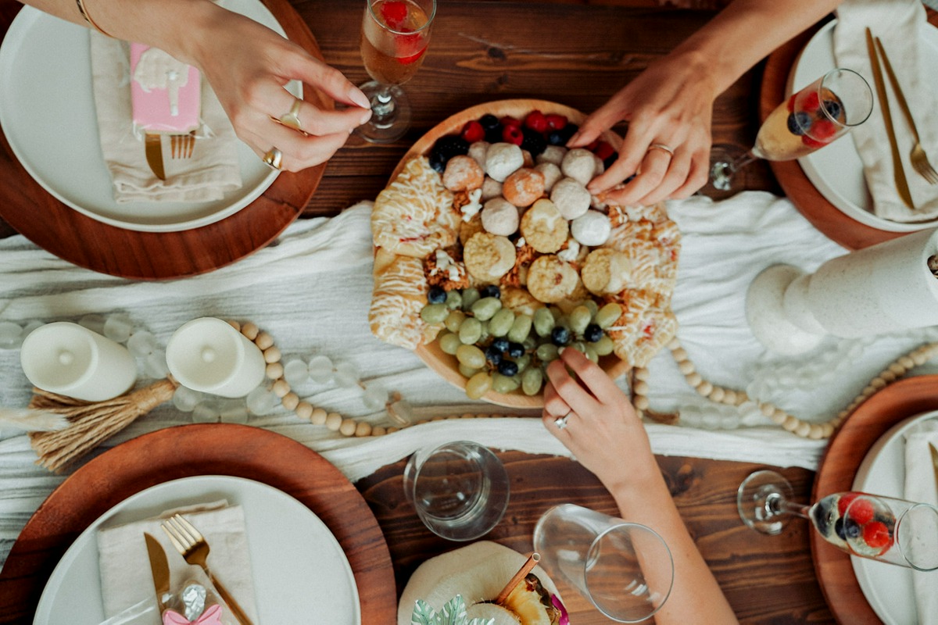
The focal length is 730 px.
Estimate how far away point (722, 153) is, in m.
0.74
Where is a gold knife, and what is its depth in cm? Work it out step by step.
Location: (889, 127)
Opposite edges: (867, 28), (908, 206)
Size in the image = √((908 − 867)² + (206 − 28)²) = 183 px
True size ≈ 17.5 cm
Depth = focal length × true size ÷ size in the image = 730 × 17.5 ÷ 183 = 69.8 cm
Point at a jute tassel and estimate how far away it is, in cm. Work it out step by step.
Location: (91, 421)
Opposite edges: (31, 443), (175, 385)
Size in the image = √((175 − 31)² + (443 − 385)²) = 155 px
True size ≈ 13.1 cm
Depth = focal length × true size ÷ size in the image = 730 × 13.1 ÷ 155 = 61.7 cm
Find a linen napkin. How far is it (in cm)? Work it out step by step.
Location: (130, 149)
Opposite edges: (89, 37), (220, 198)
Size in the image = √((220 − 89)² + (198 − 37)²) = 208 px
True size ≈ 17.6 cm
Depth = focal length × true size ÷ size in the image = 730 × 17.6 ÷ 208 = 61.8 cm
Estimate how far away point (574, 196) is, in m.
0.64
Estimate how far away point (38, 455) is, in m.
0.62
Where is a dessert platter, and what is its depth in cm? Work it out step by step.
Location: (516, 254)
Opposite edges: (386, 189), (674, 333)
Size in the image = √((674 − 386)² + (333 − 189)²) = 322 px
True size ≈ 28.5 cm
Depth = focal length × true size ÷ size in the image = 730 × 28.5 ÷ 322 = 64.6 cm
